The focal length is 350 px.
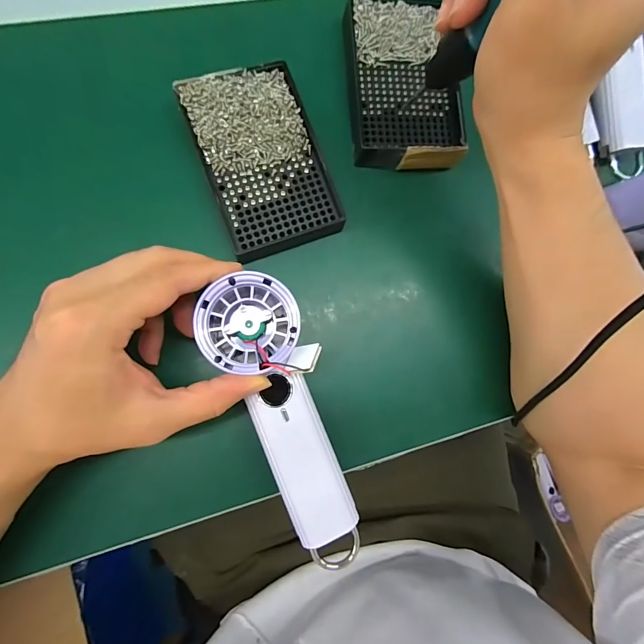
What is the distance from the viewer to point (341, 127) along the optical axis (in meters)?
0.302

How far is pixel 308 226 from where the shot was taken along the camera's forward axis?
0.885 ft

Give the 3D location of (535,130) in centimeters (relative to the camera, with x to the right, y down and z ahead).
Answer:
(11.3, -10.2, 18.7)

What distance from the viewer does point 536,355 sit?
0.798ft

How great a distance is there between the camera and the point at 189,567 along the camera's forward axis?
390 mm

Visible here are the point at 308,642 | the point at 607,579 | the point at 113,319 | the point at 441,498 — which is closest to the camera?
the point at 113,319

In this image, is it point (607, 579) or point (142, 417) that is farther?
point (607, 579)

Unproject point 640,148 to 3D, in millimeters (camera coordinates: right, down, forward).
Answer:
(284, -155, 313)

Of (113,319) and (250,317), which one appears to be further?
(250,317)

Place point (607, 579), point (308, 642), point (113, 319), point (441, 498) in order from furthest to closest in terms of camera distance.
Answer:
point (441, 498) → point (308, 642) → point (607, 579) → point (113, 319)

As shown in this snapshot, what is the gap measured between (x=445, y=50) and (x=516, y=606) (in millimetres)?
381

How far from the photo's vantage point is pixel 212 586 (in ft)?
1.276

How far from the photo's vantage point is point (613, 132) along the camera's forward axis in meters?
0.310

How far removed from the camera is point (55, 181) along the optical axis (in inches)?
25.10

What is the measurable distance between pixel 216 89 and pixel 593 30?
8.98 inches

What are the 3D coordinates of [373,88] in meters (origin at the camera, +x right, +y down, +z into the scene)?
(0.042, -0.192, 0.288)

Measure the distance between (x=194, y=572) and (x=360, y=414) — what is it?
0.289m

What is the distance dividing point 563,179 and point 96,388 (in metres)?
0.260

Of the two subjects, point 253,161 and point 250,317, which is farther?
point 253,161

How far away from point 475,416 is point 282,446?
164 millimetres

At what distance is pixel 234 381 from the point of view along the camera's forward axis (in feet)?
0.661

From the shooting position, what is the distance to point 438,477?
41.2cm

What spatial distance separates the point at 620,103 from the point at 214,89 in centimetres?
34.6
